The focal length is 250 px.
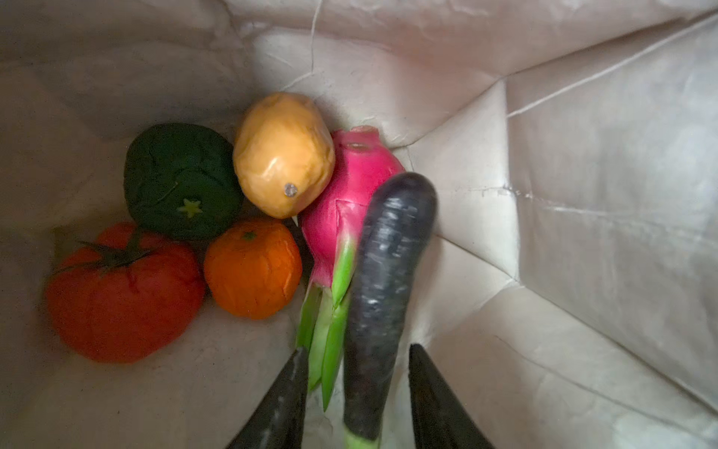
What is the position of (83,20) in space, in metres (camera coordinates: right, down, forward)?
(-0.095, -0.065, 0.088)

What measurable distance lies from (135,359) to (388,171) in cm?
18.1

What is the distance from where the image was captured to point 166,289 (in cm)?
14.1

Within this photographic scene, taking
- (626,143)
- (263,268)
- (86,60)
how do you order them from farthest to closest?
(263,268) → (86,60) → (626,143)

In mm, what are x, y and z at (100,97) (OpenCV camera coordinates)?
(-123, -54, 121)

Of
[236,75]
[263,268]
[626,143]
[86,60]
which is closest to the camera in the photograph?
[626,143]

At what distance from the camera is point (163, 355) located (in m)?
0.164

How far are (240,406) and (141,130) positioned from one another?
169mm

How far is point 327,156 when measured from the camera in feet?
0.452

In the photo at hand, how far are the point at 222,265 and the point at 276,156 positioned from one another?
0.083 m

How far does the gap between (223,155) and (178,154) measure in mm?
21

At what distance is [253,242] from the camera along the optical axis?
0.168 m

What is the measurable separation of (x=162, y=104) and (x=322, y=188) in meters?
0.098

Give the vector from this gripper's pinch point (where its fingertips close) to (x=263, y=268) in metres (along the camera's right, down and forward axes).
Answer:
(-0.059, -0.019, 0.071)

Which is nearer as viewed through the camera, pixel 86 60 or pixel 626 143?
pixel 626 143

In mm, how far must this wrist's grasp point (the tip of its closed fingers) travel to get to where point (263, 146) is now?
98

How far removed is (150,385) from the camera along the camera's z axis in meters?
0.155

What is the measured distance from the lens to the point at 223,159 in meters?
0.145

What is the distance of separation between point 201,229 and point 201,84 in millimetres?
77

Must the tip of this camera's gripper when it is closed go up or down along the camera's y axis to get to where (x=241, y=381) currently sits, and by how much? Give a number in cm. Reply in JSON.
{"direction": "down", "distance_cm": 5.2}

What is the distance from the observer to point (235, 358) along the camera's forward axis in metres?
0.175

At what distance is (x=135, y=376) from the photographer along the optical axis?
6.10 inches

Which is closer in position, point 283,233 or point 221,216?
point 221,216

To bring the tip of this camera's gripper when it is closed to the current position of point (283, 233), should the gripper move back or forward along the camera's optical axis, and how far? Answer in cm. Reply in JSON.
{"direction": "forward", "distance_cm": 8.7}

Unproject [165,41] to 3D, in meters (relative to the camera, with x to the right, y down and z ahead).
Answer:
(-0.083, -0.073, 0.110)

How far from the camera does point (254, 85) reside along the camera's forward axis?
152 millimetres

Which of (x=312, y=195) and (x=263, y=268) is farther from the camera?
(x=263, y=268)
